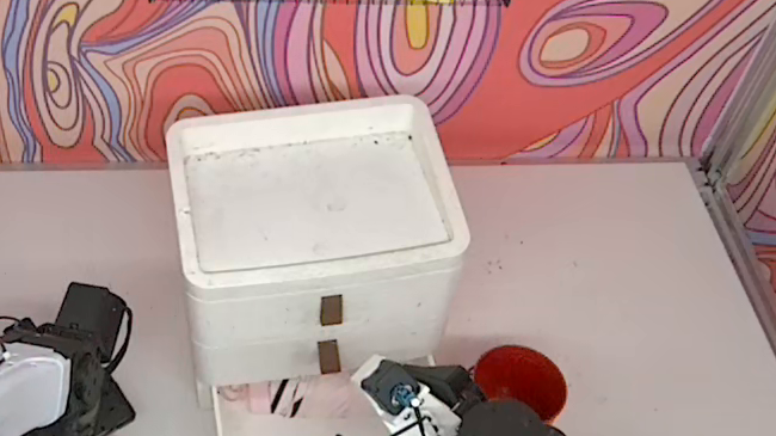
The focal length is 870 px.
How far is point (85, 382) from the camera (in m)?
0.726
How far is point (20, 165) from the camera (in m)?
1.263
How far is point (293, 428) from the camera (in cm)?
95.4
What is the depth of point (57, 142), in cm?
123.8
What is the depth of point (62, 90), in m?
1.171
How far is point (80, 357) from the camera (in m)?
0.718
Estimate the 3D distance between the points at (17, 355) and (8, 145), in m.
0.635
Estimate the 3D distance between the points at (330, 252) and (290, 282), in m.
0.051
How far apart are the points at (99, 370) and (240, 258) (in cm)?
16.7
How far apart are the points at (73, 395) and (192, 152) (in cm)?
29.9
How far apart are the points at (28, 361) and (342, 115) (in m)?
0.424
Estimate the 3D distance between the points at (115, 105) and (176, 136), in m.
0.340
